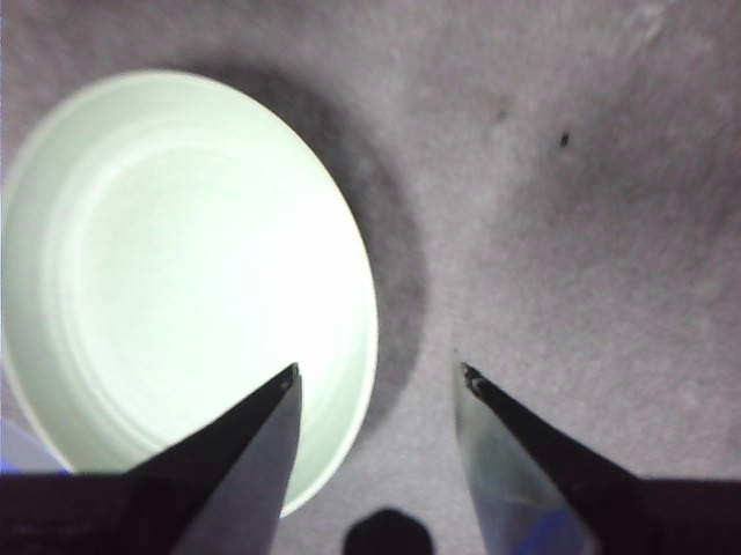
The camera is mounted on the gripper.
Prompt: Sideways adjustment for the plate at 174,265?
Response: 9.6 cm left

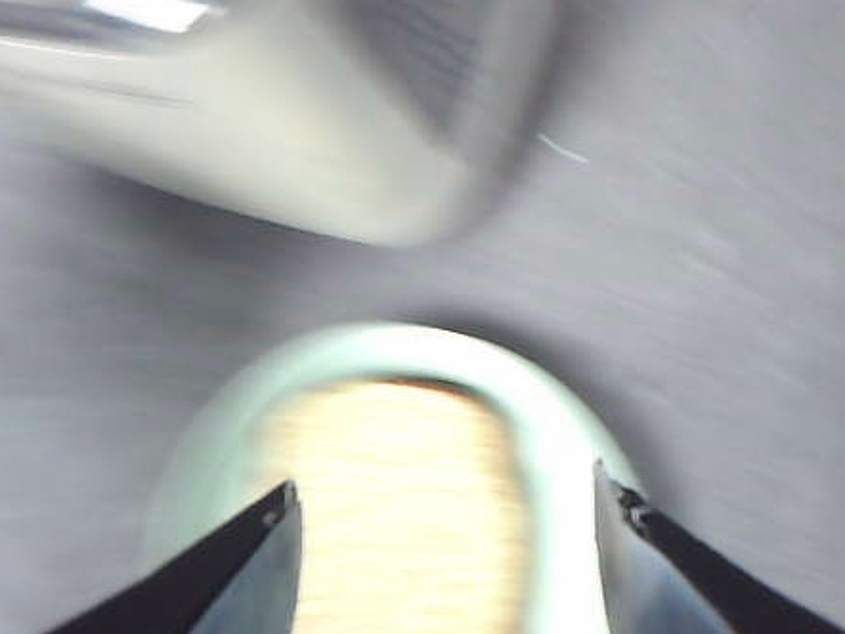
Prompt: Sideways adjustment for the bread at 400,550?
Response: 2.0 cm left

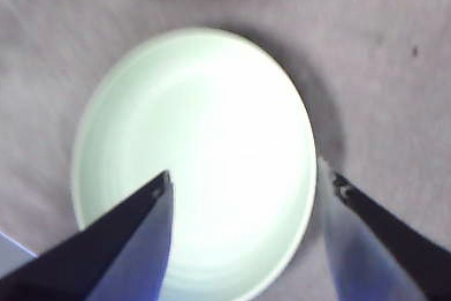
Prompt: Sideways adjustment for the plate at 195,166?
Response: 4.1 cm left

